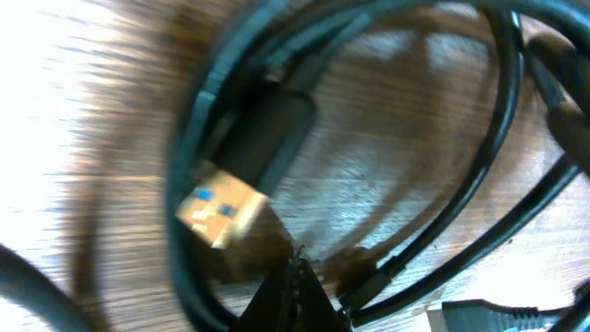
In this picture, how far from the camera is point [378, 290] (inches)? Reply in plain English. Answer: From where the picture was taken, point [378, 290] is about 4.6 in away.
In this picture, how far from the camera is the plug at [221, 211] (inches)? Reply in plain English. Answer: From where the picture was taken, the plug at [221, 211] is about 2.5 in away.
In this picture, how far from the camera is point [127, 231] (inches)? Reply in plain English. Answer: From where the picture was taken, point [127, 231] is about 2.7 in away.
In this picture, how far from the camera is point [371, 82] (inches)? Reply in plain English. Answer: From where the picture was taken, point [371, 82] is about 3.1 in away.
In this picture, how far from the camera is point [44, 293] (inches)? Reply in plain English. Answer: From where the picture was taken, point [44, 293] is about 2.7 in away.
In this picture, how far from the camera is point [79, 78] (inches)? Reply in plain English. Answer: From where the picture was taken, point [79, 78] is about 2.0 in away.
